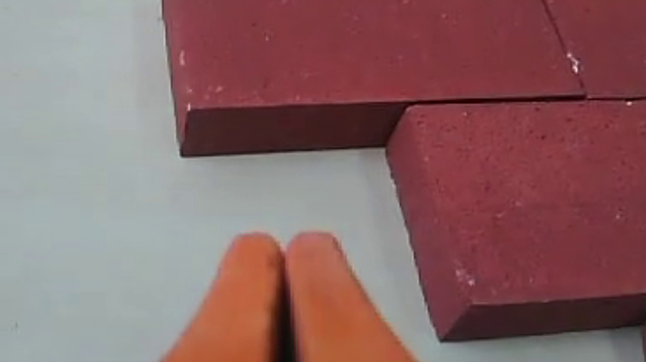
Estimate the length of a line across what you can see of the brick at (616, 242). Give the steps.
Real size ≈ 12.6 cm
Opposite edges: (606, 103), (623, 325)
Size in the image = sqrt((623 - 606)^2 + (325 - 103)^2) = 223 px
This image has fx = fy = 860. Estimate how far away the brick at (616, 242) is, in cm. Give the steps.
Distance from the camera = focal length * real size / size in the image = 860 * 12.6 / 223 = 48.6 cm
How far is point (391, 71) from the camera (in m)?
0.496
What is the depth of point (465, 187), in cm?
46.0
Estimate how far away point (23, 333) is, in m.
0.417
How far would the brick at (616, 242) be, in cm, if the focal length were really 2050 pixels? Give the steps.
Distance from the camera = focal length * real size / size in the image = 2050 * 12.6 / 223 = 115.8 cm
